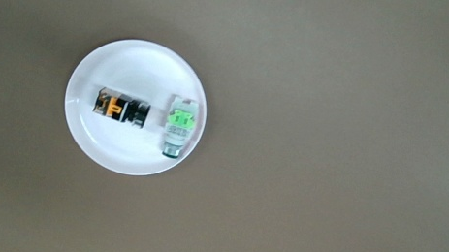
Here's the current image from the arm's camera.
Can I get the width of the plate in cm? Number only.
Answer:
18.4
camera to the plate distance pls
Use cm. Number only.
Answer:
49.5
